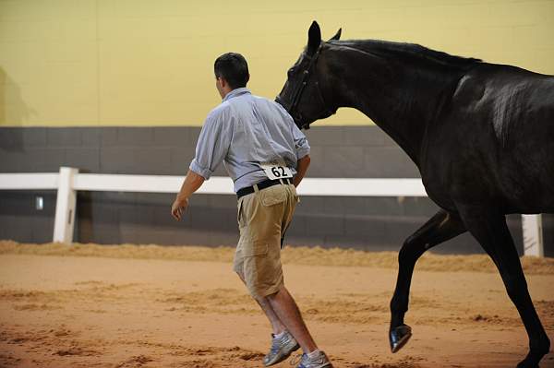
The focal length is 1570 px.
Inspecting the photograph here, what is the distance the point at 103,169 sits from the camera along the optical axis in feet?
64.1

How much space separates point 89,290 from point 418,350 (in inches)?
203

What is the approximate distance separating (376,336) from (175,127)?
9014 mm

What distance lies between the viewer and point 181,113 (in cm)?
1895

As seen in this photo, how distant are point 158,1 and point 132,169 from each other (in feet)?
6.84

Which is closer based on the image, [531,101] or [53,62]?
[531,101]

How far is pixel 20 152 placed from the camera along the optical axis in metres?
20.0

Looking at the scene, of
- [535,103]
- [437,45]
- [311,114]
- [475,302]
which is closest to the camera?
[535,103]

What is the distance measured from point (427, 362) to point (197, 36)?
34.4ft

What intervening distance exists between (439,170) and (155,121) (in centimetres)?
1102

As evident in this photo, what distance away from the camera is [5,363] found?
8.67 meters

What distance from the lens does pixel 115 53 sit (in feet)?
63.2

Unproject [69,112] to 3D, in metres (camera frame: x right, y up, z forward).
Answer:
(-2.59, 0.89, 19.66)

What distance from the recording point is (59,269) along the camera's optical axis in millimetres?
16422

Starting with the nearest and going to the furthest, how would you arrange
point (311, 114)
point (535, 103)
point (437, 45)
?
point (535, 103), point (311, 114), point (437, 45)

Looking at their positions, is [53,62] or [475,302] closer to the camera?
[475,302]

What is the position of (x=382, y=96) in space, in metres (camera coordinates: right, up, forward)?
(0.62, 0.51, 9.20)

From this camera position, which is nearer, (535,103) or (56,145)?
(535,103)

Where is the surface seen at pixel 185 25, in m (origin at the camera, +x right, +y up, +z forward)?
(-1.10, 1.90, 18.86)

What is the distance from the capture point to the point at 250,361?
883cm

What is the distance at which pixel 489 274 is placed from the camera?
616 inches

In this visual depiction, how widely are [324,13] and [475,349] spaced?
29.4 feet

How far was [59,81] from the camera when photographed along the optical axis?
64.5 ft
